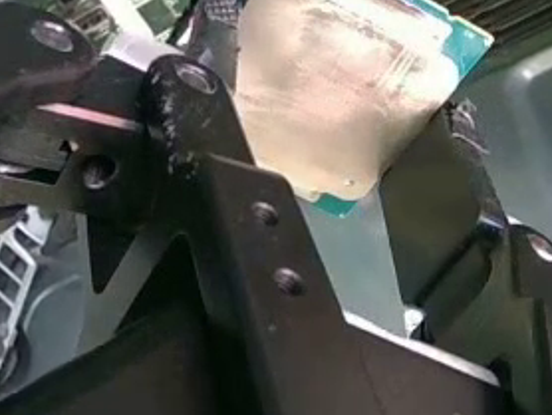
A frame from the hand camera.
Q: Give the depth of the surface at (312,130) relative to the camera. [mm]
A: 152 millimeters
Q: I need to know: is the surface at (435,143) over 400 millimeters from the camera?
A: no
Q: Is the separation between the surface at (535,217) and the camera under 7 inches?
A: no
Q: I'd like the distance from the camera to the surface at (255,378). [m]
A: 0.068 meters
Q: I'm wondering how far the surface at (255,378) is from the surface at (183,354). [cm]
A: 0.9 centimeters
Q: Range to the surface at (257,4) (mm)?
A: 135 millimeters
